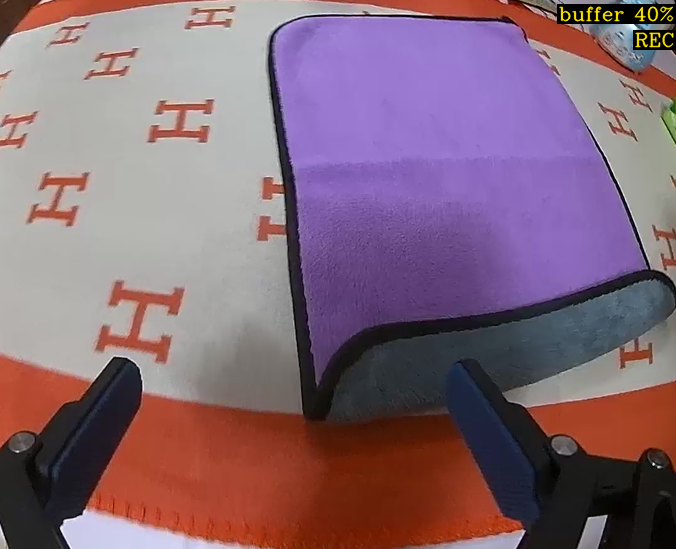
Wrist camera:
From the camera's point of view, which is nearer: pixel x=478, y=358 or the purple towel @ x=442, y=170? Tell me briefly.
Closer: pixel x=478, y=358
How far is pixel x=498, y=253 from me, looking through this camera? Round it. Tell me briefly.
23 cm from the camera.
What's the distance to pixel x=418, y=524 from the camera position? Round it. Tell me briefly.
I'd say 18 cm.
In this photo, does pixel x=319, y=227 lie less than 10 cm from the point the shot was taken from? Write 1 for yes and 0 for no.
0
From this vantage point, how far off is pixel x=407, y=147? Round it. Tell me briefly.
25 cm from the camera.
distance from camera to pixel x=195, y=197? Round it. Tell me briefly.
23 cm, roughly.
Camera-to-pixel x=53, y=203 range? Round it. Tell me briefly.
It's about 21 cm away.
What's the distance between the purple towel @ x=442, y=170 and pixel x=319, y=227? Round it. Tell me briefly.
10 cm or so.
